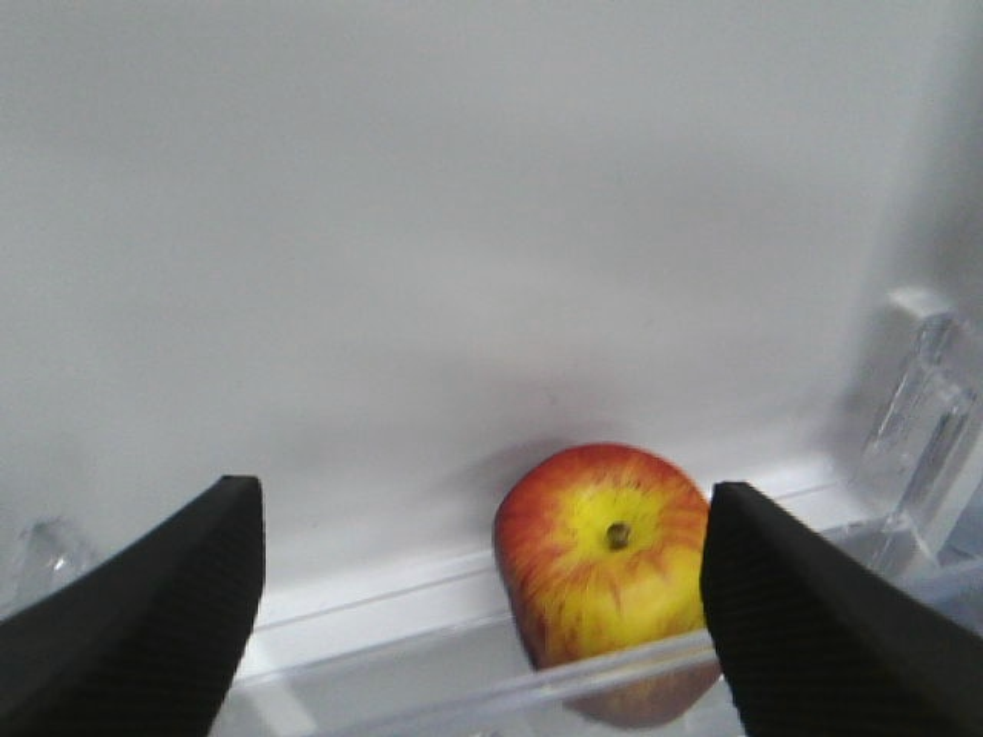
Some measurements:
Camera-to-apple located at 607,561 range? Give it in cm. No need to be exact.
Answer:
About 20 cm from the camera.
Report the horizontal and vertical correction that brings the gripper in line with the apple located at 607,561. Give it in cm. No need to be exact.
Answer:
Slide 3 cm right and 5 cm down.
